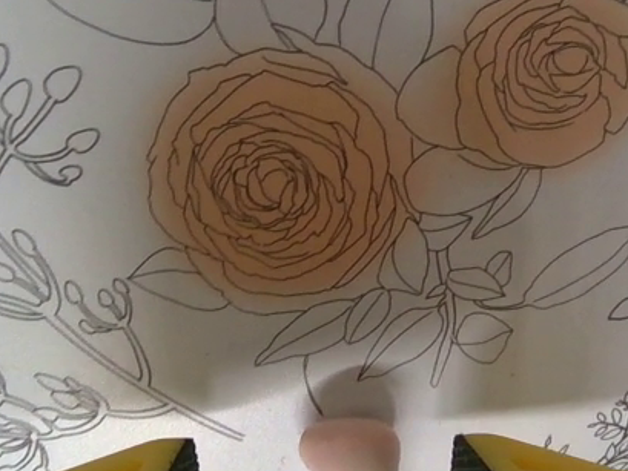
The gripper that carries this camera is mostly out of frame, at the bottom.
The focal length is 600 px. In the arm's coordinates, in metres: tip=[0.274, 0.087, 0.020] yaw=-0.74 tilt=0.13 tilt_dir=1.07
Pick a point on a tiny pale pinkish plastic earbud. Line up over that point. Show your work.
Tiny pale pinkish plastic earbud: pixel (350, 451)
Where the gripper would land: (327, 436)
Error right in the image ≈ 0.003 m
Error up in the image ≈ -0.001 m
Image right, in the arm's axes = (cos(yaw), sin(yaw)) = (cos(-0.74), sin(-0.74)) = (0.738, -0.674)
Image up, in the arm's axes = (-sin(yaw), cos(yaw)) = (0.674, 0.738)
Move = error right × image right + error up × image up = 0.003 × (0.738, -0.674) + (-0.001) × (0.674, 0.738) = (0.002, -0.003) m
New position = tip + move = (0.274, 0.087) + (0.002, -0.003) = (0.276, 0.084) m
Distance to move = √(0.002² + (-0.003)²) = 0.004 m
Lined up already (within 0.02 m)? 0.004 < 0.02, so yes
